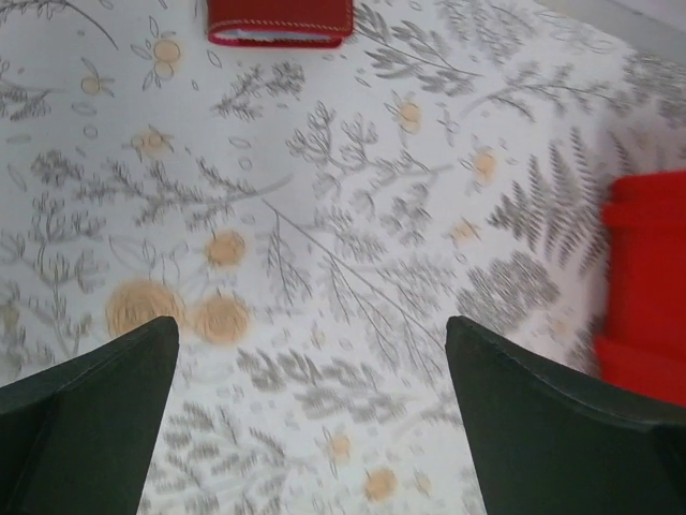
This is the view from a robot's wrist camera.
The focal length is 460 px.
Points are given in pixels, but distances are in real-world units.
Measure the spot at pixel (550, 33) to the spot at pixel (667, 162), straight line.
13 cm
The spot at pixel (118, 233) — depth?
23 cm
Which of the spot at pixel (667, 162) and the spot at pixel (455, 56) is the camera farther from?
the spot at pixel (667, 162)
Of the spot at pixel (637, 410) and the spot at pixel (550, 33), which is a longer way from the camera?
the spot at pixel (550, 33)
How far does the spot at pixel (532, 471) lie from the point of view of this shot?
9 cm
